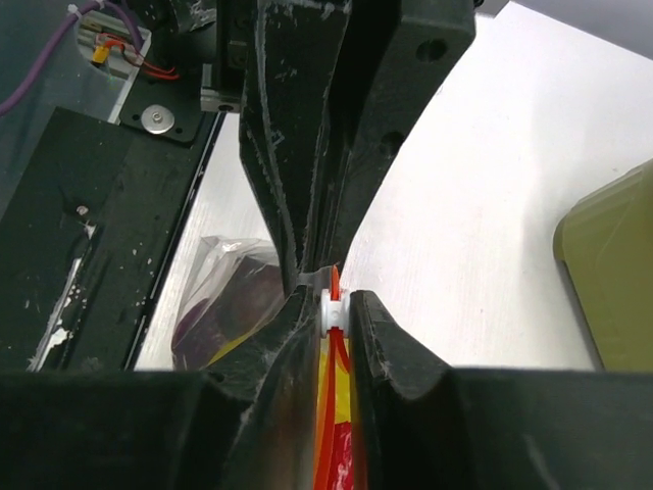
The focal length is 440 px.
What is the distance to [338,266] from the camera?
0.163m

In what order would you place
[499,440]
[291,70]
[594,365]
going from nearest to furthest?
[499,440], [291,70], [594,365]

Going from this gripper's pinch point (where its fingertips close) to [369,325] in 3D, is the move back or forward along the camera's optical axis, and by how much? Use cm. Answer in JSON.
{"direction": "back", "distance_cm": 4.3}

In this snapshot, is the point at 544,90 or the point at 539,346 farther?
the point at 544,90

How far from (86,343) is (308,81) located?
33.7 cm

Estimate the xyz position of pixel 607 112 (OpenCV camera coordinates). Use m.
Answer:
(0.362, -0.170, 0.549)

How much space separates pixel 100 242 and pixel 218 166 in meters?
0.125

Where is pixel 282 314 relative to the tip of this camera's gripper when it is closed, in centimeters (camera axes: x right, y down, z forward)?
(-1.5, 0.1, -3.1)

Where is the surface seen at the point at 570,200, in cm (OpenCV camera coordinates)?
(28.6, -5.2, 50.1)

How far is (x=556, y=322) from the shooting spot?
0.456 meters

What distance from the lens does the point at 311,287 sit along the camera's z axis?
0.499ft

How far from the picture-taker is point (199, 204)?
0.415m

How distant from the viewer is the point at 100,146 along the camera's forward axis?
16.01 inches

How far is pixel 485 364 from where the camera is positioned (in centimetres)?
42.9

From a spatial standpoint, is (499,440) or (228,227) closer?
(499,440)

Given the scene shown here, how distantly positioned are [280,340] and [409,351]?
0.092 feet

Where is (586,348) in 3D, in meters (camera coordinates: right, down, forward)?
(0.276, 0.110, 0.455)

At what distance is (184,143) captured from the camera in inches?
16.55

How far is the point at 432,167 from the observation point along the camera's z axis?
47.5 cm

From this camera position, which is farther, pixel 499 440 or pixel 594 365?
pixel 594 365

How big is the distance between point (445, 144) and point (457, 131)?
0.025 m

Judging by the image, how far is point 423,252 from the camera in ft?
1.466

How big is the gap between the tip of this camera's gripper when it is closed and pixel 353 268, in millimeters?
280

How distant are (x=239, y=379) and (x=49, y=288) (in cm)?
36.3

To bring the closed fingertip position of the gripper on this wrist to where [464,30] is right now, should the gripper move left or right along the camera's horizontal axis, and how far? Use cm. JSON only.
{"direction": "right", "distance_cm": 3.2}

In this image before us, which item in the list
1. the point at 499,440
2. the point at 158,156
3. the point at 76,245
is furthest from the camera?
the point at 158,156

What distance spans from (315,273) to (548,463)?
13.2 centimetres
